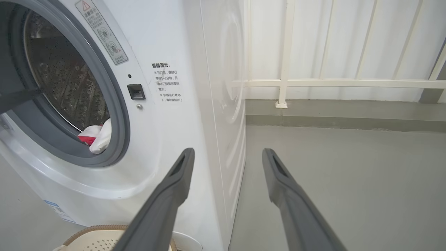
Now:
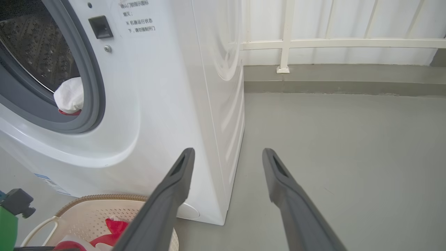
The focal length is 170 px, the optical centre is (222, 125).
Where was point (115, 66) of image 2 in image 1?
[144, 118]
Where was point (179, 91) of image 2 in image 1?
[195, 141]
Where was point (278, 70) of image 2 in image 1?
[276, 105]
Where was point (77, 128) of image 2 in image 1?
[99, 163]
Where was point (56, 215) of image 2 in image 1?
[64, 244]
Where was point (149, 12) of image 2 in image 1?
[179, 89]
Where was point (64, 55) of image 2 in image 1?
[88, 93]
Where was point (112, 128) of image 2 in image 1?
[131, 164]
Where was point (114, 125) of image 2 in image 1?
[133, 162]
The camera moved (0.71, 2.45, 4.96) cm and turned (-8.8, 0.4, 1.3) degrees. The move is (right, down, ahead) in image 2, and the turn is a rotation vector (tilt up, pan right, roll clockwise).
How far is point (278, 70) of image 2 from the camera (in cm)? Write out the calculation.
Match in image 1: (276, 105)
Lens distortion: small
With the camera's turn undone = (276, 105) rotated by (8.8, -0.4, -1.3) degrees = (276, 77)
Disparity in y = 77 - 70 = 7 px, too small to triangulate
Depth ~ 90.3 cm
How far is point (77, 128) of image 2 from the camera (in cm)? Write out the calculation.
Match in image 1: (99, 163)
Lens distortion: small
With the camera's turn undone = (99, 163) rotated by (8.8, -0.4, -1.3) degrees = (101, 139)
Disparity in x = 101 - 77 = 24 px
Pixels from centre = 101 - 222 = -121 px
Depth = (focal length * move right - pixels from centre * move ahead) / disparity = (170 * 0.71 - (-121) * 4.96) / 24 = (120.7 - (-600.16)) / 24 = 720.86 / 24 = 30.0 cm
